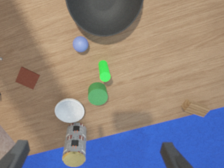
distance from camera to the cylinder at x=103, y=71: 37.2 centimetres
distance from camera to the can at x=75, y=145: 44.5 centimetres
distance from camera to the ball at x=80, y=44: 36.7 centimetres
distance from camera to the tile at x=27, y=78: 42.7 centimetres
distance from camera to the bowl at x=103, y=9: 36.9 centimetres
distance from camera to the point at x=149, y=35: 41.7 centimetres
